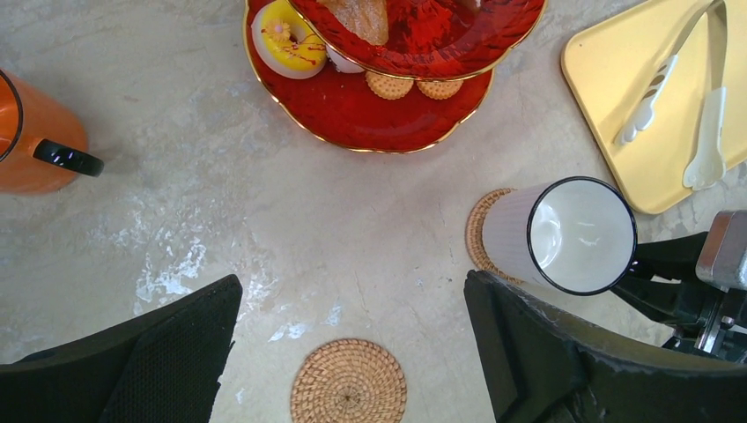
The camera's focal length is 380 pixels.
Q: In a horizontally flipped copy of this photo, which side of the yellow glazed pastry at (x=292, y=50) would the orange mug at (x=45, y=159) be on: left or right?
A: Right.
Q: Is it accurate to tell a viewer of this photo that the yellow glazed pastry at (x=292, y=50) sits on the left side of the orange mug at (x=45, y=159)?
A: No.
